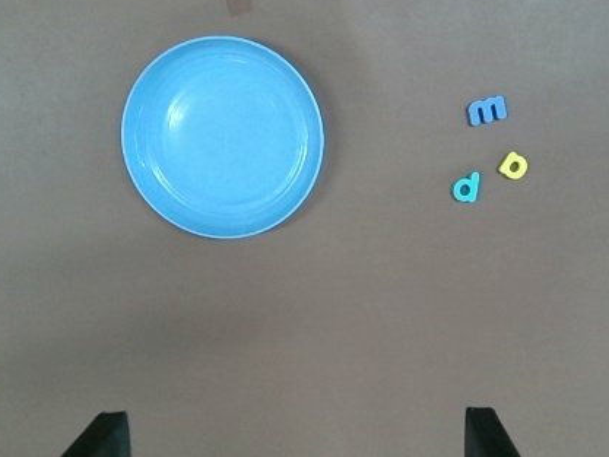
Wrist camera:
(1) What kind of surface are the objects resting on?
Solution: They are resting on a plain, flat, greyish-brown surface.
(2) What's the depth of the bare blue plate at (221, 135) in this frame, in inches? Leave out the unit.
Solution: 22.4
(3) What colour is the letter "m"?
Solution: The letter "m" is blue.
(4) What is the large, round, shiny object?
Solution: It is an empty plate.
